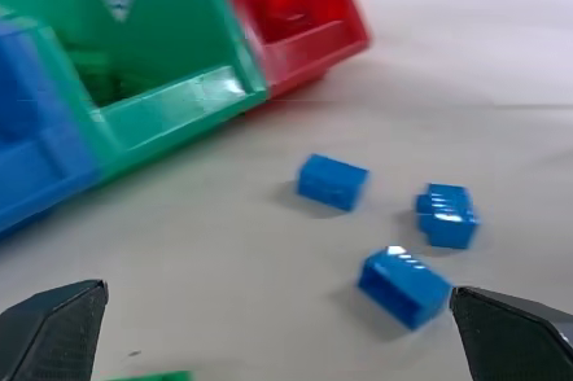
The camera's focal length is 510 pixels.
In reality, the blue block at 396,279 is 1.0in wide.
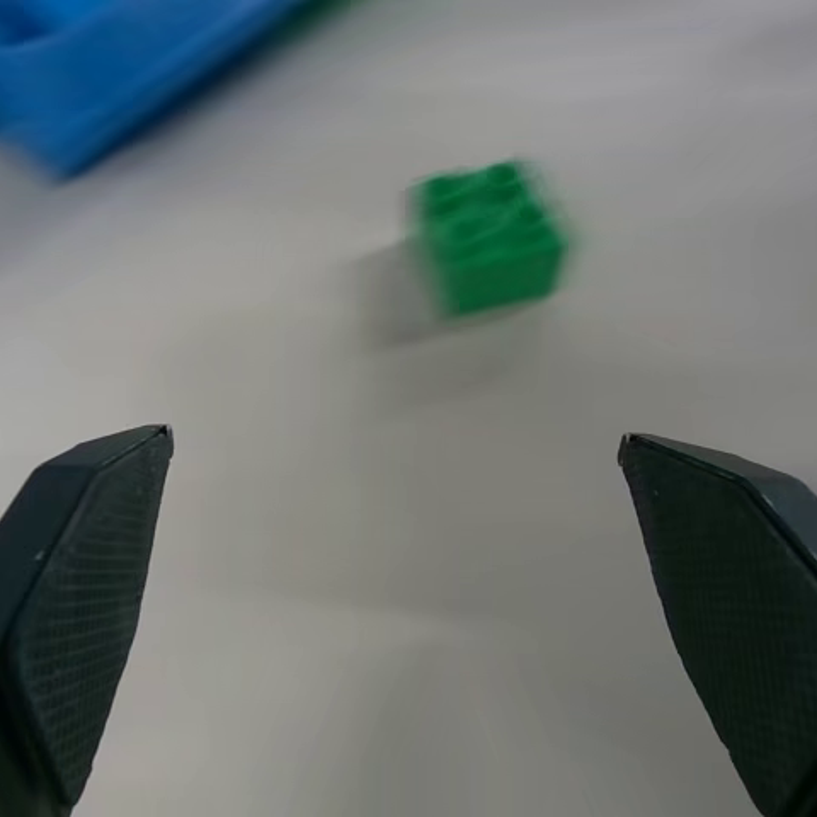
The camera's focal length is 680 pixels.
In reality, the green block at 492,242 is 1.3in wide.
